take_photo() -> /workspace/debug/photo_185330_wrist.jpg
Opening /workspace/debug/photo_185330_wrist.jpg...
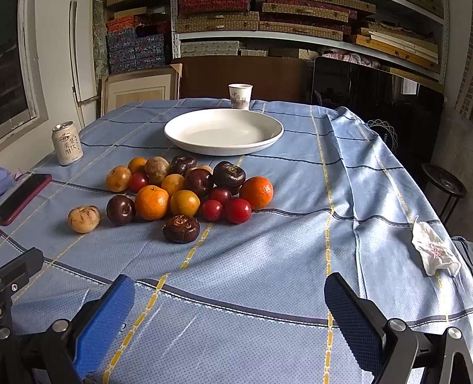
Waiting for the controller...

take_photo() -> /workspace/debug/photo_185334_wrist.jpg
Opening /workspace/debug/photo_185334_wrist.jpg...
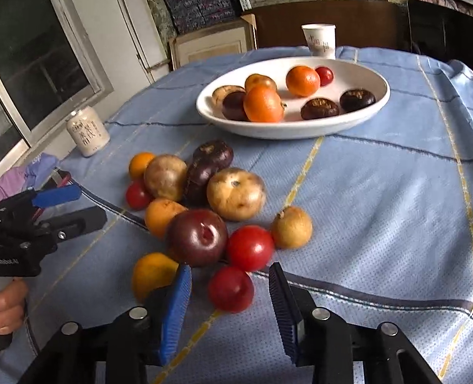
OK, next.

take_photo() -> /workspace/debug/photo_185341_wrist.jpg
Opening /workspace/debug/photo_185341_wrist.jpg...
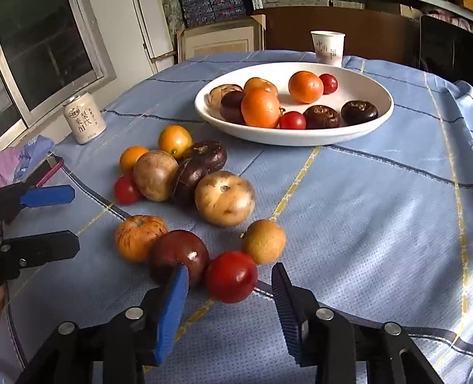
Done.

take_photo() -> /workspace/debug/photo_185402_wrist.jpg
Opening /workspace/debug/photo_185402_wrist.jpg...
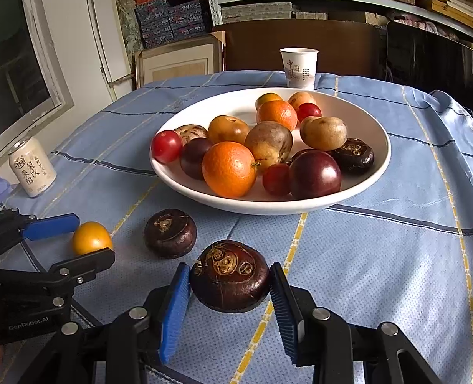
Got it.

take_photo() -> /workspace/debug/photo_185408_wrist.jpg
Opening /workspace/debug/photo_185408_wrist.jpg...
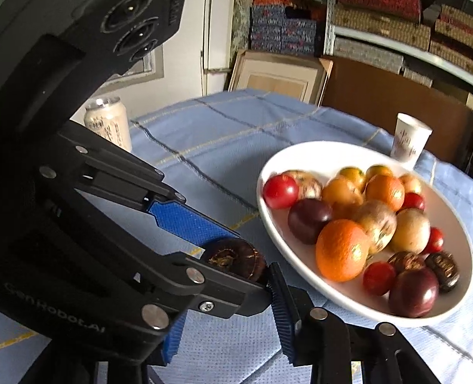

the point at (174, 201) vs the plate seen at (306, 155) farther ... the plate seen at (306, 155)
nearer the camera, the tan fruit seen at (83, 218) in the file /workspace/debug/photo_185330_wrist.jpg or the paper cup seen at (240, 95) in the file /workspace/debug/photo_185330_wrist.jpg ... the tan fruit
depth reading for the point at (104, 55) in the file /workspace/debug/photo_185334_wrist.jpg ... 43.6 in
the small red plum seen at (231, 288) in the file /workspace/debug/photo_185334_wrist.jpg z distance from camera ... 4.8 in
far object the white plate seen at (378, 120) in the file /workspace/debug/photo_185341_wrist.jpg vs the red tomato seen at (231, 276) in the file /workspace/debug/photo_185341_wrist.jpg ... the white plate
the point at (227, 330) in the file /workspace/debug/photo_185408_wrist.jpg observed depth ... 5.5 in
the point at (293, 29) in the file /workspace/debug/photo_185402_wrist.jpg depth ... 38.4 in
